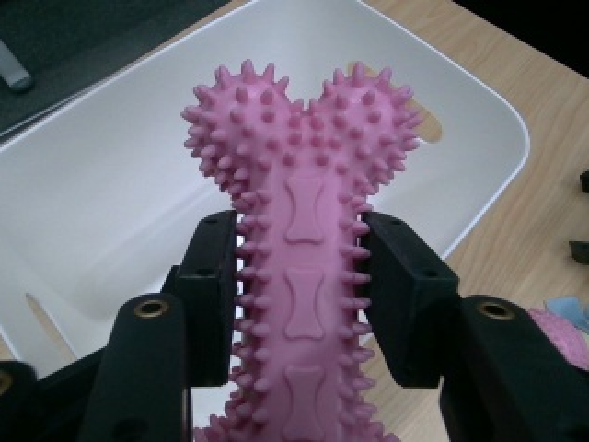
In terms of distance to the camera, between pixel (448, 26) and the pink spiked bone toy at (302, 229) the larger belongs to pixel (448, 26).
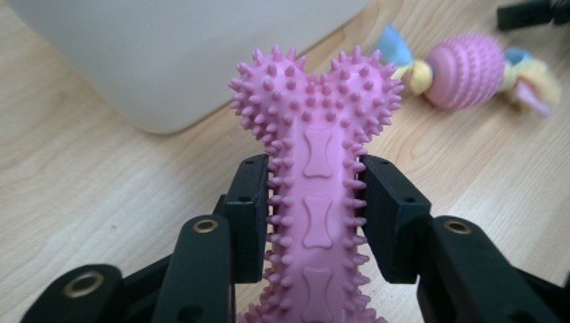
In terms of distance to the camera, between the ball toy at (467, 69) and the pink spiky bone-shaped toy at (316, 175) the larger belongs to the ball toy.
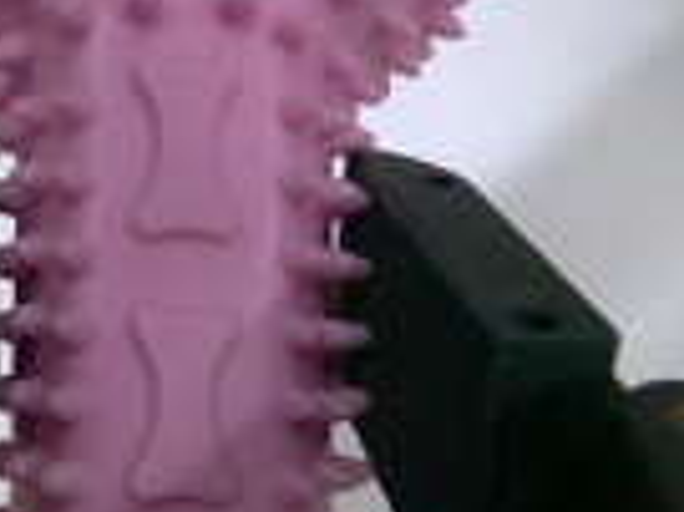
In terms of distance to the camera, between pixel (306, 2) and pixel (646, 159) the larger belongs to pixel (646, 159).
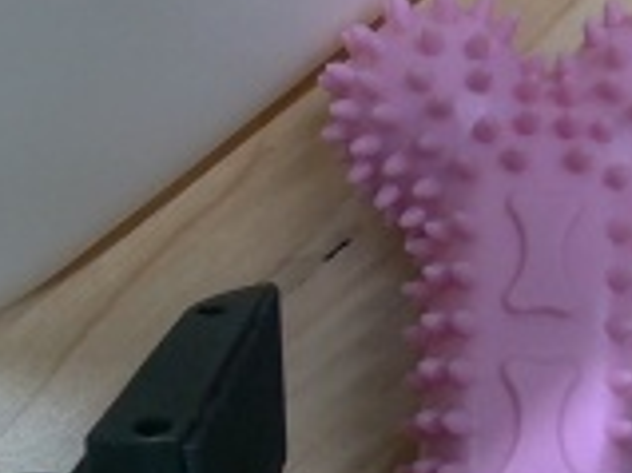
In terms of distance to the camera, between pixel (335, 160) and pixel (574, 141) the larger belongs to pixel (335, 160).
